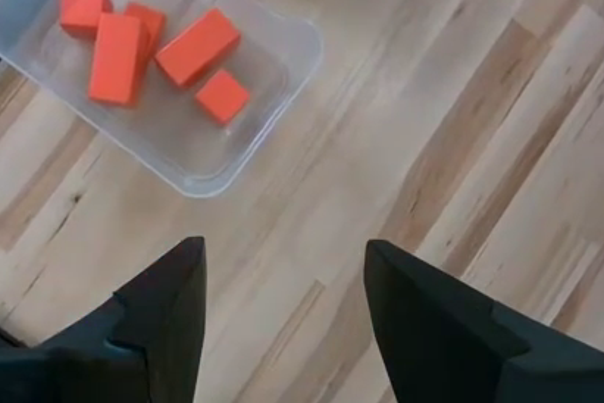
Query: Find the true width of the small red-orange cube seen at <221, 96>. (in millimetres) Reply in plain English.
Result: A grasp on the small red-orange cube seen at <221, 96> requires a jaw opening of about 33 mm.
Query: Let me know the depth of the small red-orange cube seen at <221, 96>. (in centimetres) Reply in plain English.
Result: Relative to the camera, the small red-orange cube seen at <221, 96> sits at a depth of 35.4 cm.
